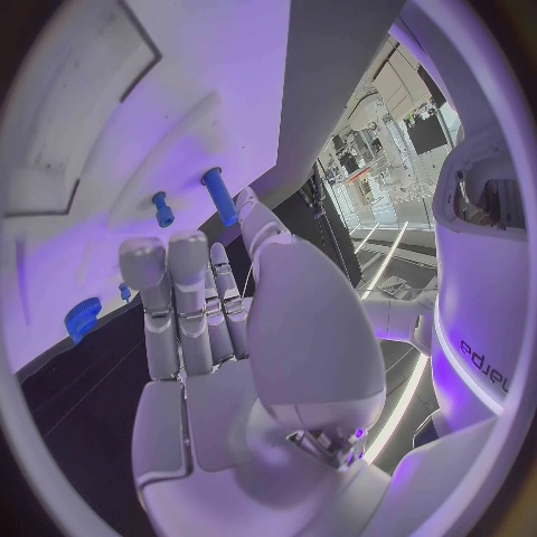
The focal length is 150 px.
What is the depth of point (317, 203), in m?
0.625
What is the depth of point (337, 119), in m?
0.181
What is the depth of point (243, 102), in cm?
8.1
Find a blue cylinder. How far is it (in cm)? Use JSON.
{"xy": [226, 209], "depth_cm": 12.3}
